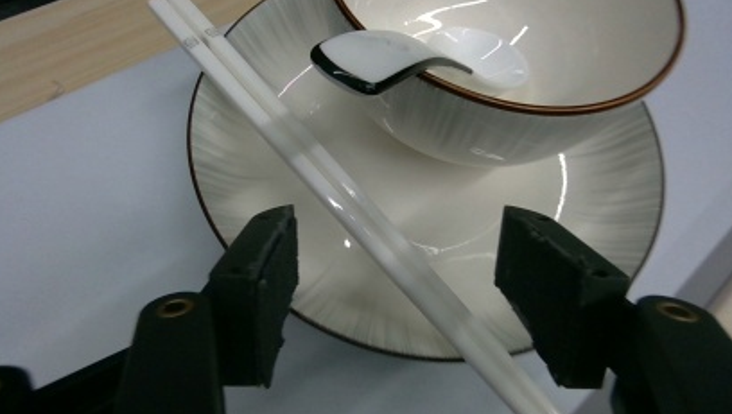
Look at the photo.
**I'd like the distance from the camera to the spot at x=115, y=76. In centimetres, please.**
approximately 18.6 cm

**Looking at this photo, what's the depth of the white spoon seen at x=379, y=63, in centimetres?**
approximately 8.0 cm

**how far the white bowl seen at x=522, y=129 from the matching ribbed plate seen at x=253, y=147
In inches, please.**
approximately 4.1 in

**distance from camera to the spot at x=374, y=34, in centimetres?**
approximately 8.8 cm

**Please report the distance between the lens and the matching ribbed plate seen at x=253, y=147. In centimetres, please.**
approximately 16.0 cm

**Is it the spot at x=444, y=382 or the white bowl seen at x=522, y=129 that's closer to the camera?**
the white bowl seen at x=522, y=129

